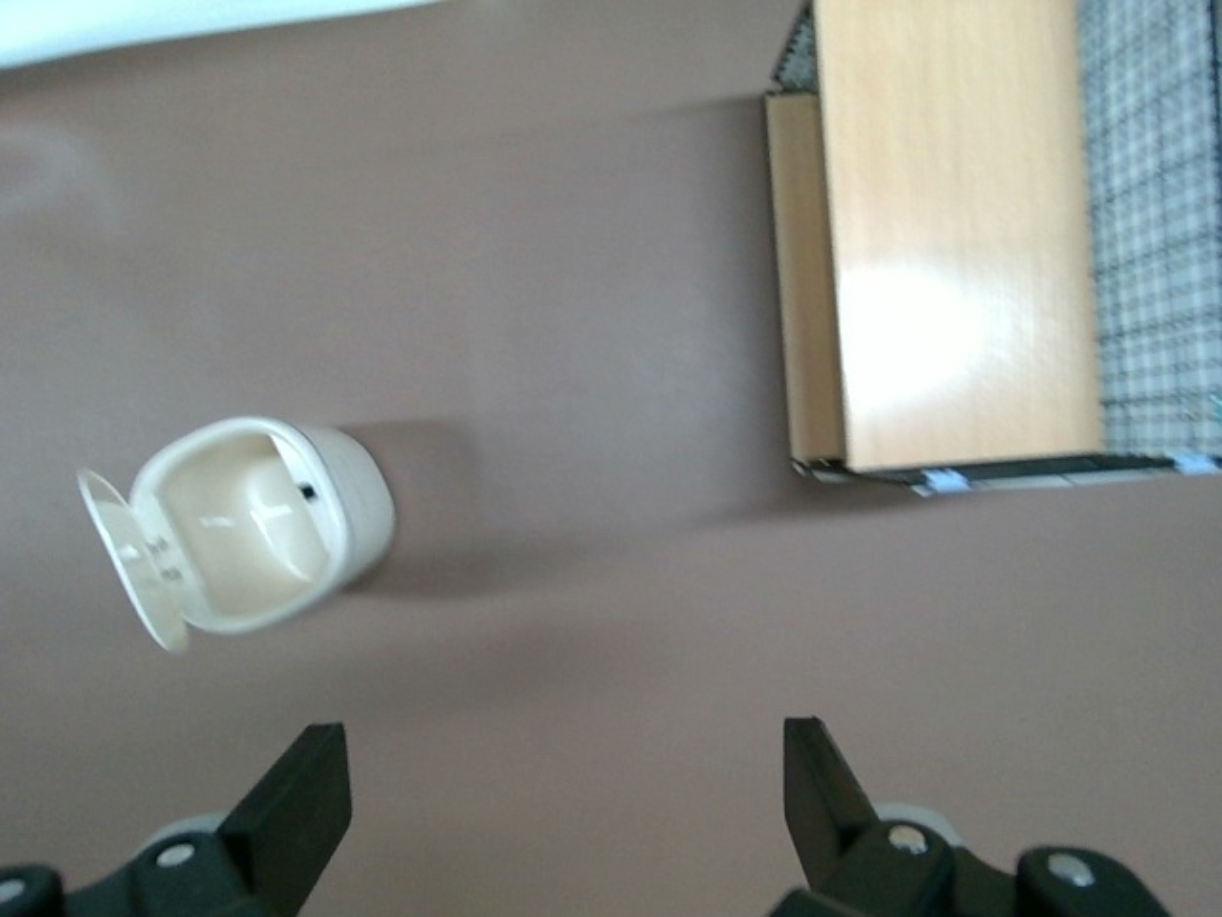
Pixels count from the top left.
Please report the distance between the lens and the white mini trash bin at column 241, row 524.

~564 millimetres

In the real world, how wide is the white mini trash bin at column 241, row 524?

~137 millimetres

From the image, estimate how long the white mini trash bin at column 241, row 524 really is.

~194 millimetres

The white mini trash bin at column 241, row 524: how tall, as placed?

~166 millimetres

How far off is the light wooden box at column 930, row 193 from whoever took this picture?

~441 millimetres

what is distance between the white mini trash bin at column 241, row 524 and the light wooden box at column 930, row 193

~537 millimetres

